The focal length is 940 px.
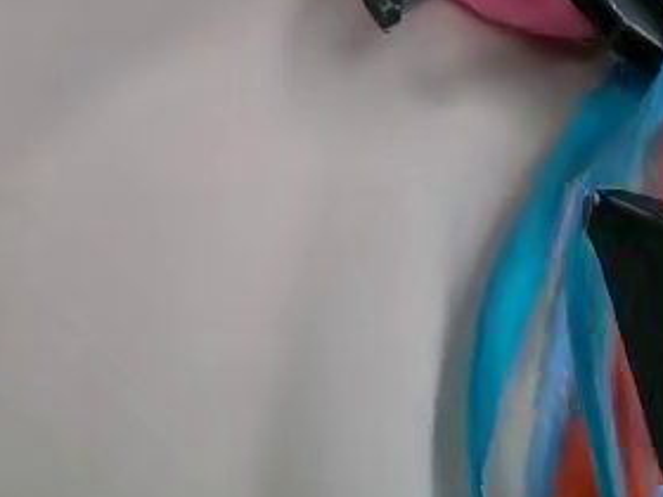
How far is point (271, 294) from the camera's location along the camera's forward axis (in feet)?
0.763

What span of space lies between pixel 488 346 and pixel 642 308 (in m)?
0.128

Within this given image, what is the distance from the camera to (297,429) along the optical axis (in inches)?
8.38

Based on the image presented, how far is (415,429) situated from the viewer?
0.215m

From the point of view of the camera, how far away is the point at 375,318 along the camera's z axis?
0.231 metres

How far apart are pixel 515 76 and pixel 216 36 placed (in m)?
0.090

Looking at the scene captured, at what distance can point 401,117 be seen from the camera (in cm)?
27.1

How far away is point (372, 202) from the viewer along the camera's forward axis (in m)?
0.252

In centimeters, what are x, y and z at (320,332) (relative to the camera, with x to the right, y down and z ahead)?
(-0.3, 1.9, 22.8)

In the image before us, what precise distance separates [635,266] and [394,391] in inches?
4.91

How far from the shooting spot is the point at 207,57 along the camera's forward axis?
0.279 m

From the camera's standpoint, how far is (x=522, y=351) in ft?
0.750

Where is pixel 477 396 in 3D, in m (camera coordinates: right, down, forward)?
(0.031, 0.032, 0.220)

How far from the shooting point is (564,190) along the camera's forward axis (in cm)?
25.4

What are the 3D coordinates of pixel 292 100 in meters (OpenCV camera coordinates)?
(-0.011, -0.043, 0.272)
